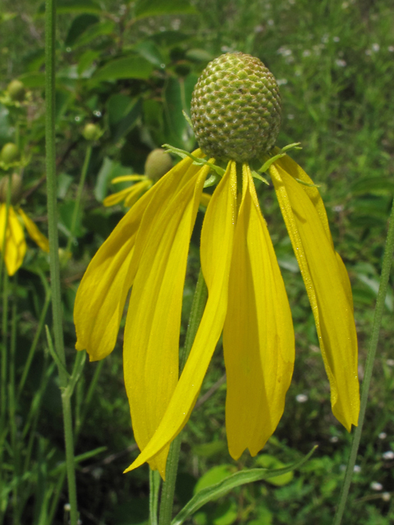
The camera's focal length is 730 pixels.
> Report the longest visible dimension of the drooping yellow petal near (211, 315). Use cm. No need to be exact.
Around 4 centimetres long.
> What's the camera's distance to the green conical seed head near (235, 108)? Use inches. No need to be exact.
It's about 5 inches away.
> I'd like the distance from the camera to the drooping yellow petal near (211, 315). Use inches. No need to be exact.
The drooping yellow petal near (211, 315) sits about 4 inches away.
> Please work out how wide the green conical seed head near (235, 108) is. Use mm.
Around 15 millimetres, I'd say.
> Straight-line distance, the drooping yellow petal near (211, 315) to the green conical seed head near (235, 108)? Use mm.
~40 millimetres
